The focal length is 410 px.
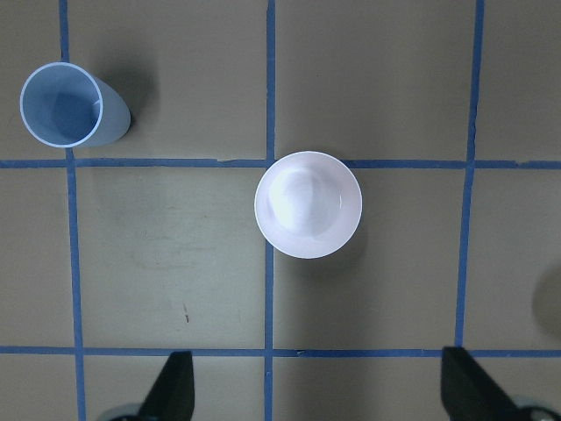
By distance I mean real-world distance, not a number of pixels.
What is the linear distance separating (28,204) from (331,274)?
0.378 m

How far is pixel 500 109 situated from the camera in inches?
18.69

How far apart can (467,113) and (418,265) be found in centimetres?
18.8

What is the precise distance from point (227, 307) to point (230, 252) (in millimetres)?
71

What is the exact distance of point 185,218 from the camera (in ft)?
1.631

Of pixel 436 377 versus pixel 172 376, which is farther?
pixel 436 377

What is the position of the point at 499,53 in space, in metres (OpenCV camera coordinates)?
(0.240, -0.178, 0.464)

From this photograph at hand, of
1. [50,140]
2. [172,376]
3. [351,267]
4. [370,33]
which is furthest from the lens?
[351,267]

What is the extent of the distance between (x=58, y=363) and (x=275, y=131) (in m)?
0.406

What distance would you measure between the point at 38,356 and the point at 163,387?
51.5 cm

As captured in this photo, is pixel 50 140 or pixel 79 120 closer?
pixel 50 140

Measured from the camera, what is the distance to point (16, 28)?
46.4 cm

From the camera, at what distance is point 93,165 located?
1.603 ft

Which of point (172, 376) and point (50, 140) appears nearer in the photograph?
point (172, 376)

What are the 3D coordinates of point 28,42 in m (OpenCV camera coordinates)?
(-0.297, -0.191, 0.467)

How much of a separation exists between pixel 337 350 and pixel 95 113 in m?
0.412

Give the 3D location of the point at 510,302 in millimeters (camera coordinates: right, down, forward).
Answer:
(278, 116, 511)

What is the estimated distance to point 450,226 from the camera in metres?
0.496

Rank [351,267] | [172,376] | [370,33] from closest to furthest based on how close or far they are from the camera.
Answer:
[172,376]
[370,33]
[351,267]

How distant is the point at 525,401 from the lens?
0.529 m

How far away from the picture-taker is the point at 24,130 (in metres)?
0.484

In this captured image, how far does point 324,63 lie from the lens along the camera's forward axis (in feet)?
1.535

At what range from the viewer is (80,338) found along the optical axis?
0.520m
